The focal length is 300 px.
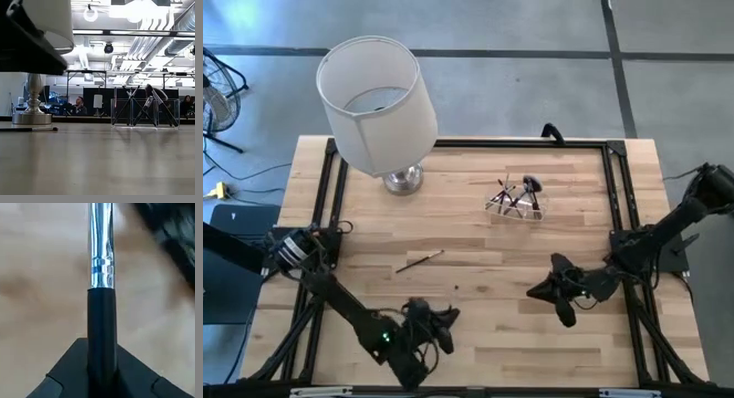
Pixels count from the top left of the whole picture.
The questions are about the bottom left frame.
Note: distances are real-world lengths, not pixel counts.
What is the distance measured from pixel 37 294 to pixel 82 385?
6.48 inches

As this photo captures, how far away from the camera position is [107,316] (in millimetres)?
84

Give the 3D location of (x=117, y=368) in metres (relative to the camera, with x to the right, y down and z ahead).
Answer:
(0.005, 0.018, 0.081)

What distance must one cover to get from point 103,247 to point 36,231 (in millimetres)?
194

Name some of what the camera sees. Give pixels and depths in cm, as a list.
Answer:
- silver ferrule (102, 227): 8.9 cm
- makeup brush (102, 272): 8.8 cm

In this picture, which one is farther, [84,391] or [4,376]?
[4,376]

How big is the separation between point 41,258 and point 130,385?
0.654 feet

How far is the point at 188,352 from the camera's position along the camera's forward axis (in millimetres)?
374

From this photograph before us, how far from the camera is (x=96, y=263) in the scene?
89 mm

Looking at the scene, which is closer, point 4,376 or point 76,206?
point 4,376

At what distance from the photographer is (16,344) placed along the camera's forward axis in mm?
188

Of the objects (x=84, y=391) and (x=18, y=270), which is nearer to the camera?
(x=84, y=391)

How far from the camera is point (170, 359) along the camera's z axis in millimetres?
331

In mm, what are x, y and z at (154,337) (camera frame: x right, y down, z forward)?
(61, 41, 330)

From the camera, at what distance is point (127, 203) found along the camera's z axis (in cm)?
50.6

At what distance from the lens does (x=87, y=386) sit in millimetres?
69

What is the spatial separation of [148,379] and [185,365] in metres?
0.294

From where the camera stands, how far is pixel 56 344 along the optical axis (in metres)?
0.214
